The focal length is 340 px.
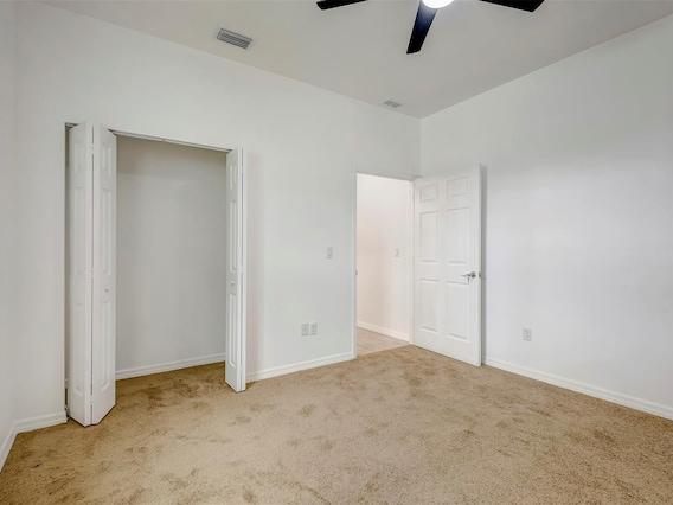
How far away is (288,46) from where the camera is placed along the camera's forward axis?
2.81 m

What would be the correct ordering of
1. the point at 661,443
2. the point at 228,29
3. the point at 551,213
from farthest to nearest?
the point at 551,213 → the point at 228,29 → the point at 661,443

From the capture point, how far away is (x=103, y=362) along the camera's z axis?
2434 millimetres

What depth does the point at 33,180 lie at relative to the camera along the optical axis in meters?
2.29

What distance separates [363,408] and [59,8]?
3.58 m

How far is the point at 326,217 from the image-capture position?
11.7 ft

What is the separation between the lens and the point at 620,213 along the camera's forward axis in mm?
2669

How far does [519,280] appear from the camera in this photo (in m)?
3.33

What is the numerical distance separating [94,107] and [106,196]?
0.66 metres

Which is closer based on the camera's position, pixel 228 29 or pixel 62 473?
pixel 62 473

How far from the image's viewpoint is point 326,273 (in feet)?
11.7

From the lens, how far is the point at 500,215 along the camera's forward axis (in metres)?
3.50

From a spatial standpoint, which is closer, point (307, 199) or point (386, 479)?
point (386, 479)

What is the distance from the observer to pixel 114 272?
2.61m

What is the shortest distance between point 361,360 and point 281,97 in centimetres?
282

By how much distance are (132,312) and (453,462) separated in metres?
3.00

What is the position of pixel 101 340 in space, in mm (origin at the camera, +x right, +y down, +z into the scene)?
(-1648, 619, 2403)

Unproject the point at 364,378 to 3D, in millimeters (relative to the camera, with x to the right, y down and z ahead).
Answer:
(262, 1179, 3173)

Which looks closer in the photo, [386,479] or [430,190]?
[386,479]

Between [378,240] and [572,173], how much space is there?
2.59 metres

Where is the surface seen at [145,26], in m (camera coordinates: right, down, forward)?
(-1.45, -1.71, 2.59)

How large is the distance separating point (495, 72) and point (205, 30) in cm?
259

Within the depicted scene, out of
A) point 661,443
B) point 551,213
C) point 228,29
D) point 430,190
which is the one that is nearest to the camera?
point 661,443
